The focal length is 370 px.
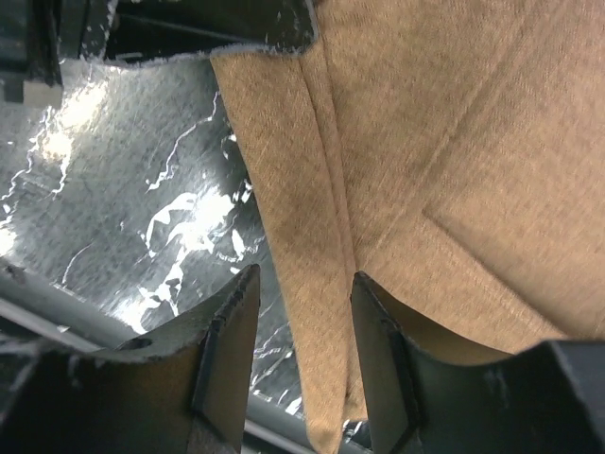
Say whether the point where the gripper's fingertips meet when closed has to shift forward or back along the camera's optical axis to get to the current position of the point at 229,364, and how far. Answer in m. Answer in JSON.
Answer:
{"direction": "back", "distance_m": 0.053}

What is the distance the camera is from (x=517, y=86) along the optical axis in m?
0.164

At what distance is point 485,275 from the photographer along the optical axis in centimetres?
19.6

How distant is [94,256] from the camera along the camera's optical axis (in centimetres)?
18.3

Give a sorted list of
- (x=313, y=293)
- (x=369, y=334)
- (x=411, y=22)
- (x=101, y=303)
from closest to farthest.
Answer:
(x=369, y=334) → (x=411, y=22) → (x=313, y=293) → (x=101, y=303)

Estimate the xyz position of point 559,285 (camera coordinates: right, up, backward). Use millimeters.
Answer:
(152, -33, -220)

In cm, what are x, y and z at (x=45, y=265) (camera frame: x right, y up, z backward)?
(-13.0, -1.7, -18.2)

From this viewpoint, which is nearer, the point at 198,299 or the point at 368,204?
the point at 368,204

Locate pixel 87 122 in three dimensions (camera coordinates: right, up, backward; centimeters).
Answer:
(-9.4, 4.6, -15.7)

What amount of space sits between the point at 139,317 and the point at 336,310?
0.355 ft

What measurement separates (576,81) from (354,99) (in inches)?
4.11

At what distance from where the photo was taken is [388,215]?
0.578 ft

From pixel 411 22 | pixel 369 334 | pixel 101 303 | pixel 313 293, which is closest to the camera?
pixel 369 334

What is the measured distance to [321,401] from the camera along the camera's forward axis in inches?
7.85

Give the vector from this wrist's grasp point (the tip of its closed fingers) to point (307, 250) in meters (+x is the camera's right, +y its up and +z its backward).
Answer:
(0.002, 0.011, -0.013)

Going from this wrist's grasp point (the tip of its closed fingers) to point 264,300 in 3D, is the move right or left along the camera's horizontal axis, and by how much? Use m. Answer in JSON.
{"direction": "left", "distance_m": 0.021}

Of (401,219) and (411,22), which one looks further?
(401,219)

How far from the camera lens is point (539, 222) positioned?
200 mm

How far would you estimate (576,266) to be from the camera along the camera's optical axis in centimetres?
21.5

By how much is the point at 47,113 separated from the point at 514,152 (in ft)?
0.698

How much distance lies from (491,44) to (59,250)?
214mm

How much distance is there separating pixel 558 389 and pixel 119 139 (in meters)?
0.174

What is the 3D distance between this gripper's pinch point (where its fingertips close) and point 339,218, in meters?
0.035

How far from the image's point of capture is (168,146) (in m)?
0.164

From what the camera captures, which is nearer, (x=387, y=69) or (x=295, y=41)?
(x=295, y=41)

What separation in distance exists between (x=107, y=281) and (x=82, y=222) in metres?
0.033

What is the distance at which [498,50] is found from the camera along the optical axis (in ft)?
0.482
